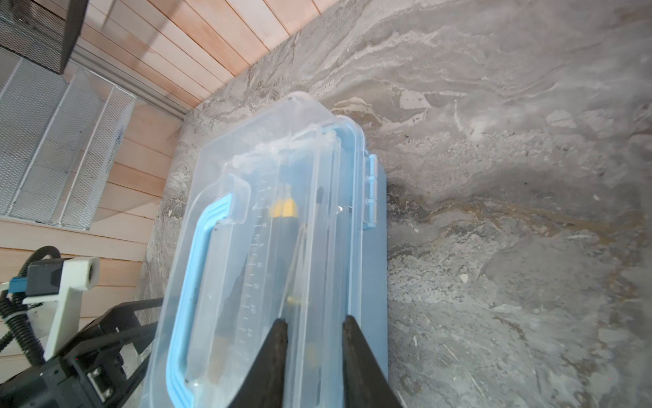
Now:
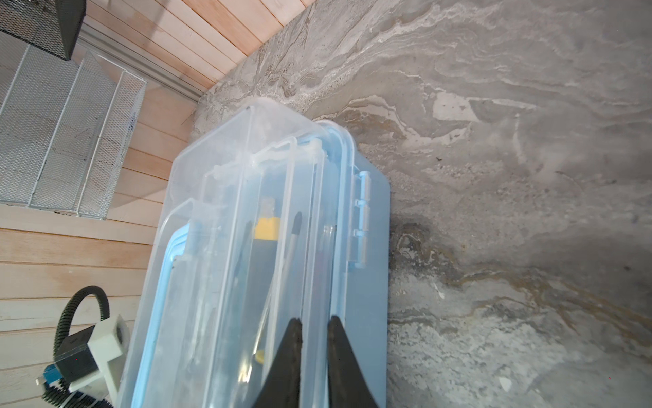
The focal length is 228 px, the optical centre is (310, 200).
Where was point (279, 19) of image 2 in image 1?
[266, 45]
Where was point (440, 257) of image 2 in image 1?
[413, 203]
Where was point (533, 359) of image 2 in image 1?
[479, 255]
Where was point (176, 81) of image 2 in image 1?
[162, 100]
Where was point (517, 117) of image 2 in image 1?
[455, 101]
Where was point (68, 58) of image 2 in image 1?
[61, 72]
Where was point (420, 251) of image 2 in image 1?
[398, 203]
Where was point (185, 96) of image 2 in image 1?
[170, 114]
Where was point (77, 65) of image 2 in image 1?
[66, 81]
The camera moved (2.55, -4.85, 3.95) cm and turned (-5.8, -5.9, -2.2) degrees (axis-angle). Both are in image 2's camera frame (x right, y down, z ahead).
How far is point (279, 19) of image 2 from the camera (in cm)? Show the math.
Match in image 1: (266, 45)
Lens distortion: small, but non-square pixels can throw off triangulation
Depth ≈ 43.0 cm
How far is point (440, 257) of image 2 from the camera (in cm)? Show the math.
Match in image 1: (413, 203)
Lens distortion: small
Corrected for the turn = (413, 203) rotated by (5.8, 5.9, 2.2) degrees = (443, 184)
Parallax in y = 184 - 257 = -73 px
Pixels from centre = 184 - 200 = -16 px
Depth = (focal length * move down - pixels from centre * move ahead) / parallax = (228 * (-4.85) - (-16) * 3.95) / (-73) = (-1105.8 - (-63.2)) / (-73) = -1042.6 / (-73) = 14.3 cm
